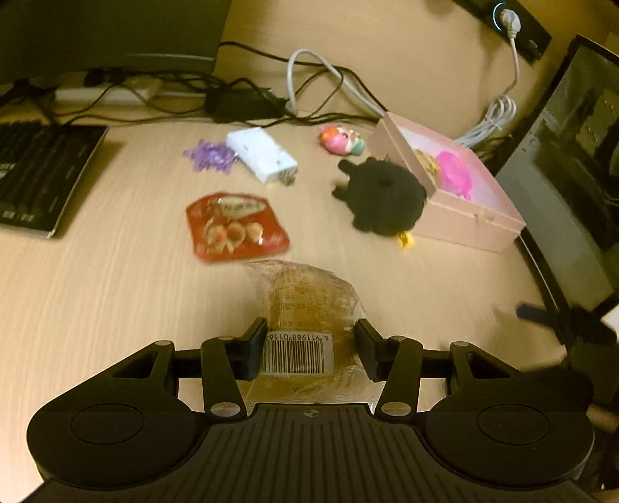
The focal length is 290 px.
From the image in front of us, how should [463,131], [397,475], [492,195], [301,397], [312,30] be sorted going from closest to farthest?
1. [397,475]
2. [301,397]
3. [312,30]
4. [492,195]
5. [463,131]

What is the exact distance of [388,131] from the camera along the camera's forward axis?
0.38 meters

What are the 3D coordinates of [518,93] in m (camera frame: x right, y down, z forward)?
(0.414, -0.325, 0.403)

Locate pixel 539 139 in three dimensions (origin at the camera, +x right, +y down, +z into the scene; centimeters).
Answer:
(43.5, -22.3, 39.7)

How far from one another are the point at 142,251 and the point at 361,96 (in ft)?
1.28

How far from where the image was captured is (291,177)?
30.9 cm

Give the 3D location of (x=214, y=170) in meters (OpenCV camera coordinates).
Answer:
(-0.102, -0.090, 0.283)

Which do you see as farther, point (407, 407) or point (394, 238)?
point (394, 238)

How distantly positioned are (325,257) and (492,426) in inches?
8.56

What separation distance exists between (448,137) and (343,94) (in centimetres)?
23.3

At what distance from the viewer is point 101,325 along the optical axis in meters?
0.15

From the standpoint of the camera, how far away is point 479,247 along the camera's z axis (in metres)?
0.36

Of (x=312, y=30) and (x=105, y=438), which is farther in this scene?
(x=312, y=30)

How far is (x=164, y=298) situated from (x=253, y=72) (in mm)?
362

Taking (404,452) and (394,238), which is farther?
(394,238)

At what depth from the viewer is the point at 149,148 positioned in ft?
0.89

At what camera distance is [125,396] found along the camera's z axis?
0.06 m

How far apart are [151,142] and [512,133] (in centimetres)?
61.9

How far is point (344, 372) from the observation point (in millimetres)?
131

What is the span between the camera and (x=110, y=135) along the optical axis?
266 mm

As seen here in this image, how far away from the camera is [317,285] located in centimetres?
15.1

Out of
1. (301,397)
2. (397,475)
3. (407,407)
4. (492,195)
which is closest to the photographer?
(397,475)

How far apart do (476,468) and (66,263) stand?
0.846ft
